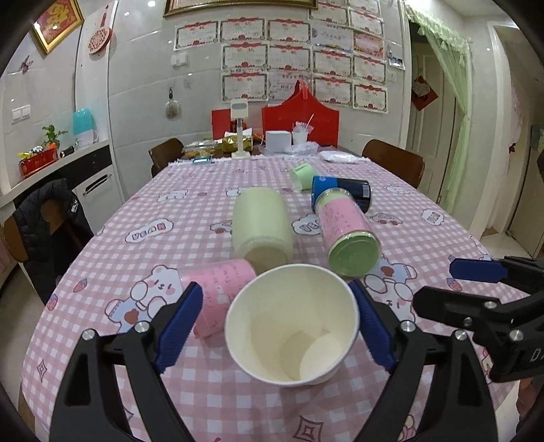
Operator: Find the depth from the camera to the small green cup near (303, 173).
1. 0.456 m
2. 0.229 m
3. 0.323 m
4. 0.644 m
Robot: 1
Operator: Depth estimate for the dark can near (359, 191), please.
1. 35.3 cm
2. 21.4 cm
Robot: 1
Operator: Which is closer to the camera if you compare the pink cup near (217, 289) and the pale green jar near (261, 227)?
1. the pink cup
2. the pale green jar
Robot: 1
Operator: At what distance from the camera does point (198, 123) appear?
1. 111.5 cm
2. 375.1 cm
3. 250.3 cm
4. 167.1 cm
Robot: 1
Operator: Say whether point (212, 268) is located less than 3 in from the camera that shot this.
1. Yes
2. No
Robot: 2
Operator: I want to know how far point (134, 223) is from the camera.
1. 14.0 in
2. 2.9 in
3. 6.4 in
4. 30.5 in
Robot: 1
